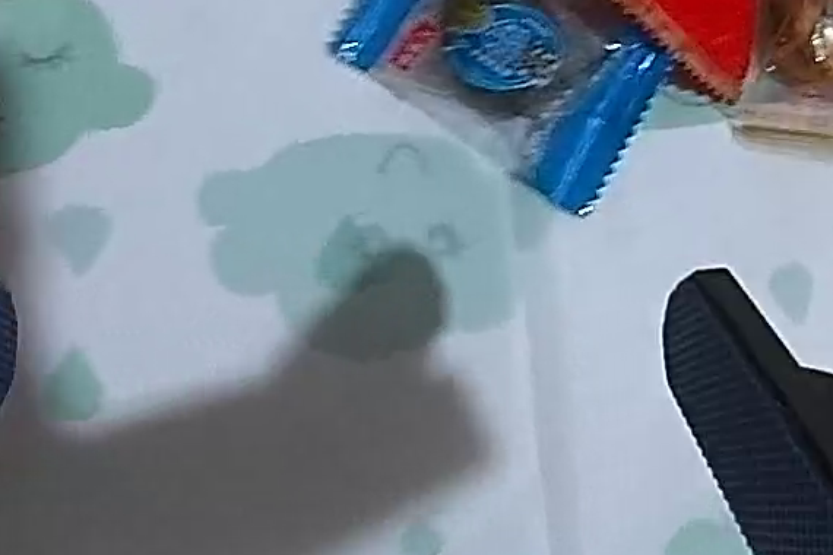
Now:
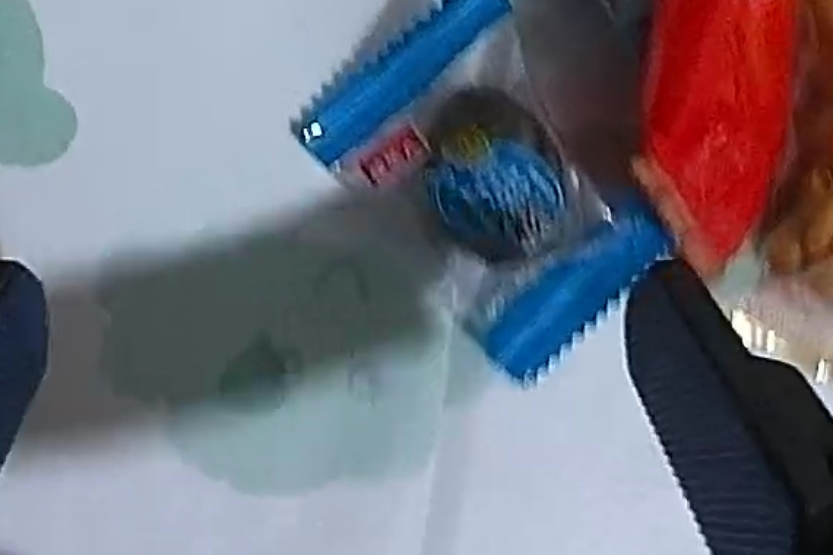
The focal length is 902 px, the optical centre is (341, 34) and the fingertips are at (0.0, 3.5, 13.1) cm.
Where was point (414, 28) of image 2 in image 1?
out of view
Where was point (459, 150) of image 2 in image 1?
[464, 22]
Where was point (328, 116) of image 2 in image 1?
[355, 32]
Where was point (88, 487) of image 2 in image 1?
[219, 382]
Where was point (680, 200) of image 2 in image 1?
[667, 19]
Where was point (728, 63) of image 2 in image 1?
out of view
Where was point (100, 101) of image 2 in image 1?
[171, 65]
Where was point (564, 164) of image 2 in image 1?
[554, 10]
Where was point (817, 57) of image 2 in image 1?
out of view
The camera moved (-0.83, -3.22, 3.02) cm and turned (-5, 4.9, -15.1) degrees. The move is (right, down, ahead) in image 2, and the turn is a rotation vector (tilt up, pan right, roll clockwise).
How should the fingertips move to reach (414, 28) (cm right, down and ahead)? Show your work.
Same point in image 1: out of view, so can't triangulate
Depth by eye ≈ 15.6 cm
Right of the camera = (x − centre x) × depth ÷ focal length = (414 − 341) × 15.6 ÷ 902 = 1.3 cm
Down from the camera = (y − centre y) × depth ÷ focal length = (28 − 34) × 15.6 ÷ 902 = -0.1 cm
From the fingertips = (right, down, depth) − fingertips = (1.3, -0.1, 15.6) − (0.0, 3.5, 13.1) = (1.3, -3.6, 2.5) cm
Would closing now pinch that exact spot? no
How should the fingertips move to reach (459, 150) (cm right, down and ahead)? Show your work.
Same point in image 1: (464, 22)
Lens distortion: small
With the camera's turn undone = (464, 22) rotated by (5, -4.9, 15.1) degrees = (396, -33)
Shift in y = -33 − 150 = -183 px
Pixels from centre = -33 − 34 = -67 px
Depth = (focal length × move down − pixels from centre × move ahead) ÷ shift = (902 × (-3.22) − (-67) × 3.02) ÷ (-183) = (-2904.44 − (-202.34)) ÷ (-183) = -2702.1 ÷ (-183) = 14.8 cm
Right of the camera = (x − centre x) × depth ÷ focal length = (459 − 341) × 14.8 ÷ 902 = 1.9 cm
Down from the camera = (y − centre y) × depth ÷ focal length = (150 − 34) × 14.8 ÷ 902 = 1.9 cm
From the fingertips = (right, down, depth) − fingertips = (1.9, 1.9, 14.8) − (0.0, 3.5, 13.1) = (1.9, -1.6, 1.7) cm
Would closing now pinch that exact spot? no
